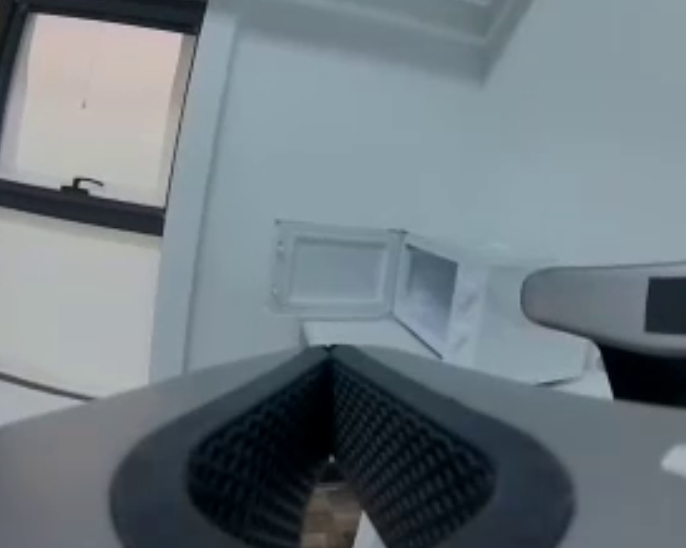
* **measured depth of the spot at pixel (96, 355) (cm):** 142
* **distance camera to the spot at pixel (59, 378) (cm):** 141
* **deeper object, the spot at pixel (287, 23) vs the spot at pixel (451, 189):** spot at pixel (451, 189)
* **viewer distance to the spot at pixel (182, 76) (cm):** 125
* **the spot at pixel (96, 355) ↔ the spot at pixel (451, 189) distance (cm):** 152
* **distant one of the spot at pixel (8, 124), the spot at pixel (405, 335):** spot at pixel (8, 124)
